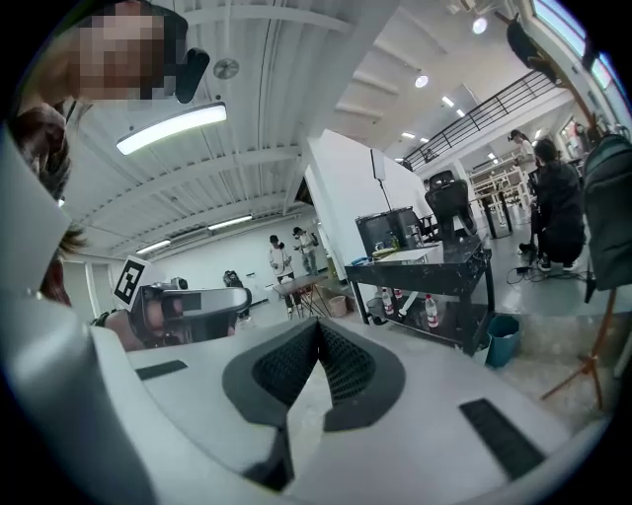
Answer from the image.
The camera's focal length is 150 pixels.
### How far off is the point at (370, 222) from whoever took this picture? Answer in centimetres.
219.9 cm

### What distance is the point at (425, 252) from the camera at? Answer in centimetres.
80.6 cm

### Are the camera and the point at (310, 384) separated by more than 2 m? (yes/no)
no

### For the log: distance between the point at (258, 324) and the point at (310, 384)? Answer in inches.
91.7 in

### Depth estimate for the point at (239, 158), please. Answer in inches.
78.7 in

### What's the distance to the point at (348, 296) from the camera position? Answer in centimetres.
223.6 cm

